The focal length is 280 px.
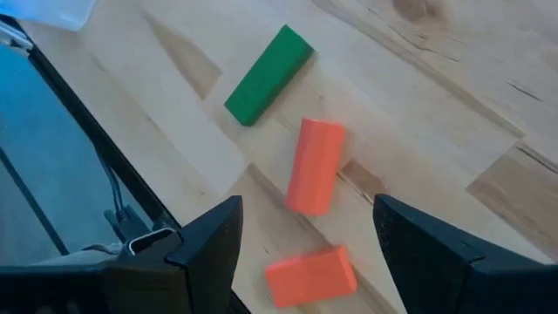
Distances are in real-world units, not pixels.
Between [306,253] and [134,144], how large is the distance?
19.8 centimetres

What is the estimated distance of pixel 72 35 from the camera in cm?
31.2

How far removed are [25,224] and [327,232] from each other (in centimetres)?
210.7

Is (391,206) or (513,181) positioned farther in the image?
(513,181)

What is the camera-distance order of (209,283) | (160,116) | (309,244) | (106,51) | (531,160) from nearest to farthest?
(209,283) < (531,160) < (309,244) < (160,116) < (106,51)

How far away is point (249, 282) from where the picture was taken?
0.23 m

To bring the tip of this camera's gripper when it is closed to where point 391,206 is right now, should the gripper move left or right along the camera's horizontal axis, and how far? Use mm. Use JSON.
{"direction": "right", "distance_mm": 25}

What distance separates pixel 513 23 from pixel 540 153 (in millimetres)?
76

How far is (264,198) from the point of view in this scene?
0.741ft

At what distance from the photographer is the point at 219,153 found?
0.24m

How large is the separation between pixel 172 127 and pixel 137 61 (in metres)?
0.08

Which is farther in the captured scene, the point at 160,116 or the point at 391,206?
the point at 160,116

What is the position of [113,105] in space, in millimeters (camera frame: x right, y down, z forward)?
(-177, -54, 290)

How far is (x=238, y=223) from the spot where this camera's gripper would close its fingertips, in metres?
0.03

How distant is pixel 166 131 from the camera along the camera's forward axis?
0.26m

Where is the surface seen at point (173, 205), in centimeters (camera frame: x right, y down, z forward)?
(-10.4, 4.5, 26.2)

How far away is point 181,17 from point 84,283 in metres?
0.27

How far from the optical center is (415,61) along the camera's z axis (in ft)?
0.59

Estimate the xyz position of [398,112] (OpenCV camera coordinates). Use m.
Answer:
(0.075, -0.029, 0.186)

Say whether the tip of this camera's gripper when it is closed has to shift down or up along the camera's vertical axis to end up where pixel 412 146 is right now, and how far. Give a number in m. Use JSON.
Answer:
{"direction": "up", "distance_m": 0.025}

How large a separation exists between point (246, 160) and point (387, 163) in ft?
0.36

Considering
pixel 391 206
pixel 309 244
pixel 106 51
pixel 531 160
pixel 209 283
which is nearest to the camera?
pixel 209 283

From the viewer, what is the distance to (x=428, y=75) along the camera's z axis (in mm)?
178

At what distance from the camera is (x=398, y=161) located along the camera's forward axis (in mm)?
187

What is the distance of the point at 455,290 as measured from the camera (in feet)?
0.21

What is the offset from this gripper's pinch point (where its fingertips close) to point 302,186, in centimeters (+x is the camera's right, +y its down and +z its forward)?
(0.1, 0.0, 7.6)

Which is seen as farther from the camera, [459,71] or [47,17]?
[47,17]
